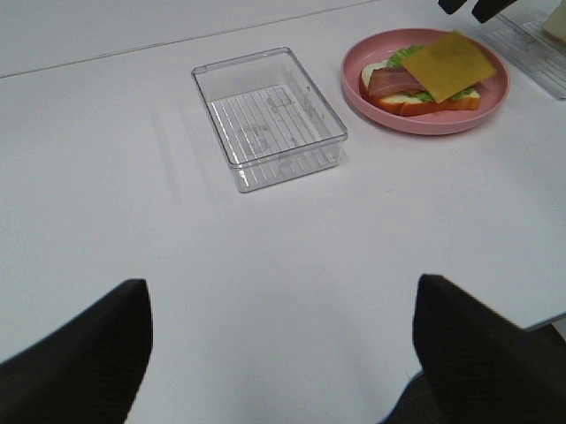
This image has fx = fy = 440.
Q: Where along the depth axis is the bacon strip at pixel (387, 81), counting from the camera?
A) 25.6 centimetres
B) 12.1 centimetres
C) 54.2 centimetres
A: C
